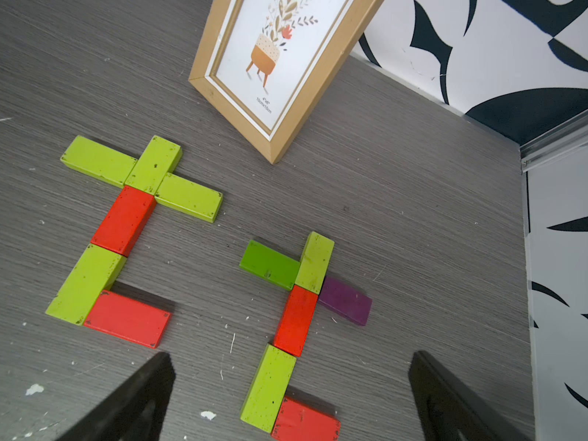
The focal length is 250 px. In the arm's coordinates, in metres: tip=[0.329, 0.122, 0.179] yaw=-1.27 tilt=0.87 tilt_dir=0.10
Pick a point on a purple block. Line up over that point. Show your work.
Purple block: at (345, 301)
Going straight down, the gripper lands at: (259, 341)
Offset right in the image ≈ 0.088 m
Offset up in the image ≈ 0.037 m
Image right, in the arm's axes = (cos(yaw), sin(yaw)) = (cos(-1.27), sin(-1.27)) = (0.296, -0.955)
Image up, in the arm's axes = (-sin(yaw), cos(yaw)) = (0.955, 0.296)
Move = offset right × image right + offset up × image up = 0.088 × (0.296, -0.955) + 0.037 × (0.955, 0.296) = (0.061, -0.073) m
Target = tip + move = (0.329, 0.122) + (0.061, -0.073) = (0.390, 0.049) m
Length of the move = √(0.061² + (-0.073)²) = 0.095 m
Already lined up (within 0.02 m)? 0.095 ≥ 0.02, so no
